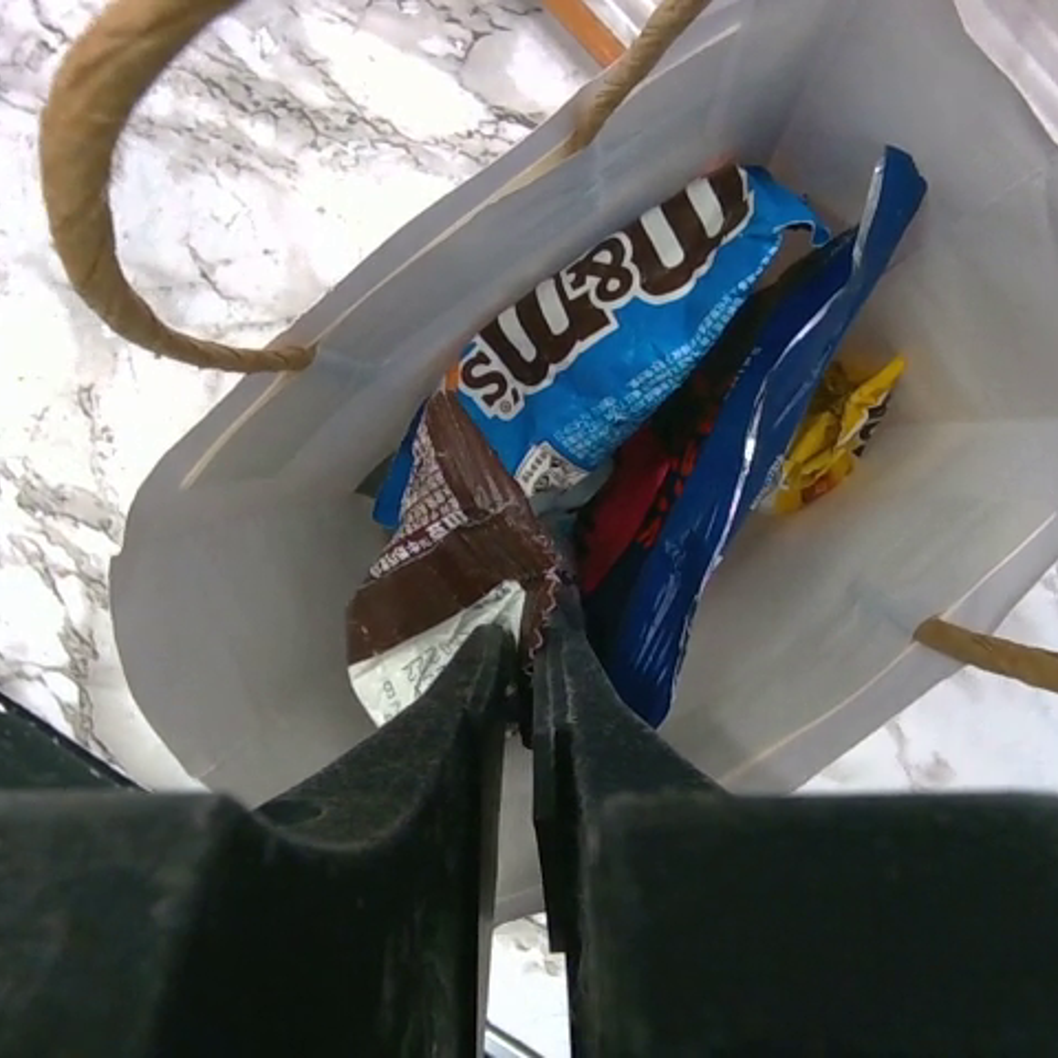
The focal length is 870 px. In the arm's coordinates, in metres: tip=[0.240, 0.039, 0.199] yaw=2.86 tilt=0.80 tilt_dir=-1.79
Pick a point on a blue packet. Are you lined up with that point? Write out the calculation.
Blue packet: pixel (567, 373)
Where the gripper would land if it went straight down: (524, 639)
Error right in the image ≈ 0.005 m
Error up in the image ≈ 0.049 m
Image right, in the arm's axes = (cos(yaw), sin(yaw)) = (cos(2.86), sin(2.86)) = (-0.961, 0.278)
Image up, in the arm's axes = (-sin(yaw), cos(yaw)) = (-0.278, -0.961)
Move = error right × image right + error up × image up = 0.005 × (-0.961, 0.278) + 0.049 × (-0.278, -0.961) = (-0.018, -0.046) m
New position = tip + move = (0.240, 0.039) + (-0.018, -0.046) = (0.222, -0.007) m
Length of the move = √((-0.018)² + (-0.046)²) = 0.049 m
Lined up (within 0.02 m)? 0.049 ≥ 0.02, so no
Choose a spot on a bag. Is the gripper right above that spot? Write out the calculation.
Bag: pixel (239, 519)
Where the gripper would land if it went straight down: (524, 639)
Error right in the image ≈ -0.054 m
Error up in the image ≈ 0.021 m
Image right, in the arm's axes = (cos(yaw), sin(yaw)) = (cos(2.86), sin(2.86)) = (-0.961, 0.278)
Image up, in the arm's axes = (-sin(yaw), cos(yaw)) = (-0.278, -0.961)
Move = error right × image right + error up × image up = -0.054 × (-0.961, 0.278) + 0.021 × (-0.278, -0.961) = (0.046, -0.035) m
New position = tip + move = (0.240, 0.039) + (0.046, -0.035) = (0.286, 0.004) m
Length of the move = √(0.046² + (-0.035)²) = 0.058 m
Lined up (within 0.02 m)? 0.058 ≥ 0.02, so no
